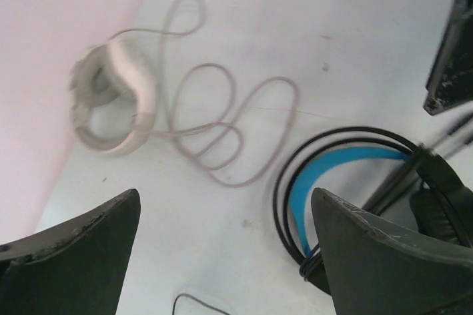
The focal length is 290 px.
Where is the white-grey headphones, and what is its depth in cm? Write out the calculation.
Pixel: (111, 73)
Edges: (113, 37), (113, 154)
Size in pixels = 154 - 37 = 117 px
Real size ≈ 19.1 cm
Depth = focal length × real size / size in pixels = 290 × 19.1 / 117 = 47.3 cm
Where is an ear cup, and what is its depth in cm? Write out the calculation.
Pixel: (435, 226)
Edges: (419, 228), (445, 214)
Size in pixels = √((445 - 419)² + (228 - 214)²) = 30 px
Real size ≈ 2.5 cm
Depth = focal length × real size / size in pixels = 290 × 2.5 / 30 = 24.2 cm
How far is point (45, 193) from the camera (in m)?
0.60
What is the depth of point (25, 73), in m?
0.50
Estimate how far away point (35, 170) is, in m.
0.57
